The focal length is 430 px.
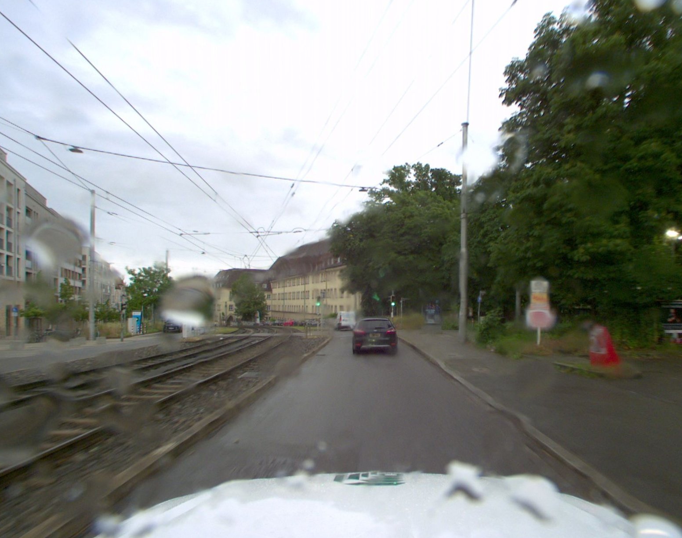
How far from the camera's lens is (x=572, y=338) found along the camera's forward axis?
1345 centimetres

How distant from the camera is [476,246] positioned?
42.3m

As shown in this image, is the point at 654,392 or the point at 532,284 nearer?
the point at 654,392

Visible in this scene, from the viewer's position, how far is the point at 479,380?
8.88 meters

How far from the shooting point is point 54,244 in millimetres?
75460

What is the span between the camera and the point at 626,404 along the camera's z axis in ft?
20.1

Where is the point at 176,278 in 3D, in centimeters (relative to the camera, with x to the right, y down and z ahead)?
(-2018, 134, 5438)

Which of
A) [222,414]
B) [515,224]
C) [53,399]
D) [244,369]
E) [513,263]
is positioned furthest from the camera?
[515,224]

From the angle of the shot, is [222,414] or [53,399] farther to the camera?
[53,399]

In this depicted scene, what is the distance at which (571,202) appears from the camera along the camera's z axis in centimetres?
1295

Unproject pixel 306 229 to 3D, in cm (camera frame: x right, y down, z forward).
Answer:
(-149, -173, 2005)

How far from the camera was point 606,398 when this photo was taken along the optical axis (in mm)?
6639

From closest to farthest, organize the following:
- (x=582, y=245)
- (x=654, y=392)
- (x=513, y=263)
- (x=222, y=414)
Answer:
(x=222, y=414)
(x=654, y=392)
(x=582, y=245)
(x=513, y=263)

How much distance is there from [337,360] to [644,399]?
28.2ft

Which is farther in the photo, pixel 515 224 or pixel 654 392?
pixel 515 224

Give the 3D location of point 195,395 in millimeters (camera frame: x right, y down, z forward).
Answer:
(-2761, 2410, 8145)

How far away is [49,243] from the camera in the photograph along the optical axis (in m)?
72.1

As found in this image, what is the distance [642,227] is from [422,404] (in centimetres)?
1275

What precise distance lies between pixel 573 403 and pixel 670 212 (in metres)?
11.9

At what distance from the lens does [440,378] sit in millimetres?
9655

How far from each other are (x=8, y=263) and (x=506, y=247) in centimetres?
5925

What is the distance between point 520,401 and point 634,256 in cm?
972

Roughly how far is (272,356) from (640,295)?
1222cm
